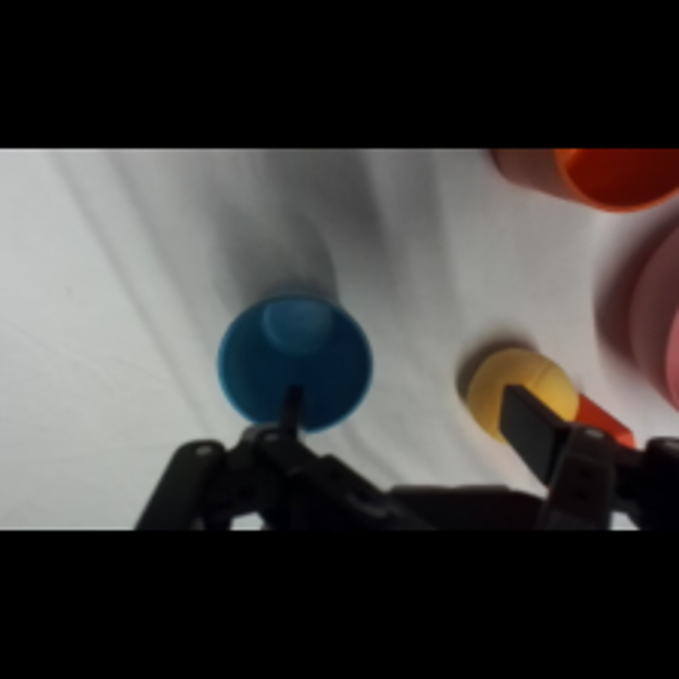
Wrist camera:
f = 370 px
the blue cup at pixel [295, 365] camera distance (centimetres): 26.2
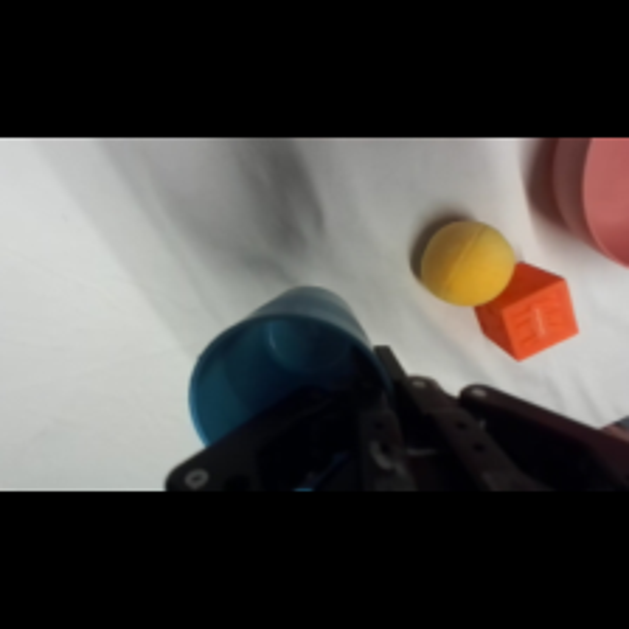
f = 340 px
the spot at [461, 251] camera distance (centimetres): 25.0
